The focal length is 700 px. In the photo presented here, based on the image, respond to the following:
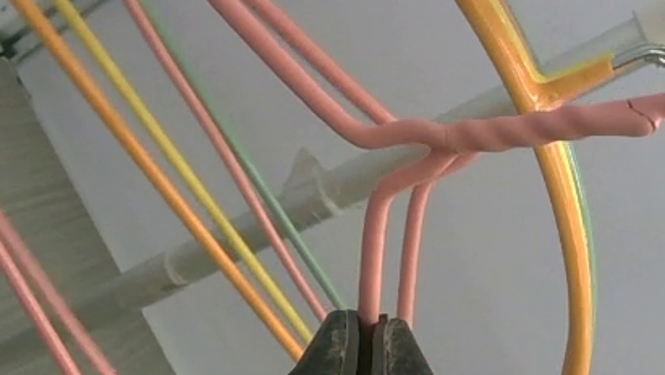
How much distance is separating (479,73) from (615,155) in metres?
0.138

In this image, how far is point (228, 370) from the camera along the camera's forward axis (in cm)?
75.4

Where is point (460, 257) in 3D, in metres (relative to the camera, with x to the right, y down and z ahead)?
(0.121, 0.067, 0.652)

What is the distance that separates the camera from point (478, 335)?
658 mm

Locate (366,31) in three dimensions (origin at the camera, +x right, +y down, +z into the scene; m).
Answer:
(0.032, -0.140, 0.646)

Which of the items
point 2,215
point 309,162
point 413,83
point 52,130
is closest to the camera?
point 309,162

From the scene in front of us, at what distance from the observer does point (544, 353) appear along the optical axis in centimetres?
64.1

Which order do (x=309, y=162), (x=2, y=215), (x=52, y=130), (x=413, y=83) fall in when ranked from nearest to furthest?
(x=309, y=162) < (x=2, y=215) < (x=413, y=83) < (x=52, y=130)

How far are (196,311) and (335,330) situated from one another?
65.5cm

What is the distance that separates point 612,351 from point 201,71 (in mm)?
475

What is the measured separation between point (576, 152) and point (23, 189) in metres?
0.504

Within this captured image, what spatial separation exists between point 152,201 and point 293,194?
447 millimetres

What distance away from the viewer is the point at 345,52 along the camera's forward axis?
656mm

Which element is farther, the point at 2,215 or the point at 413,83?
the point at 413,83

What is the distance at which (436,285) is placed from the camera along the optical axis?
66.4cm

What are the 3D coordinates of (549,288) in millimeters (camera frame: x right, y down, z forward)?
(201, 93, 631)

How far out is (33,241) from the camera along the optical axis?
643 mm

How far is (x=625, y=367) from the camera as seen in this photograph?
62.0 centimetres

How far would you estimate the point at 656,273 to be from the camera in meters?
0.601

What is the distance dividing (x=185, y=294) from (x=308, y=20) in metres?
0.316

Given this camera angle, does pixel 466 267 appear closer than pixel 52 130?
Yes

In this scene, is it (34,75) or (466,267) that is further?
(34,75)

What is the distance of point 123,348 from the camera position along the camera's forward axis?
0.678 m
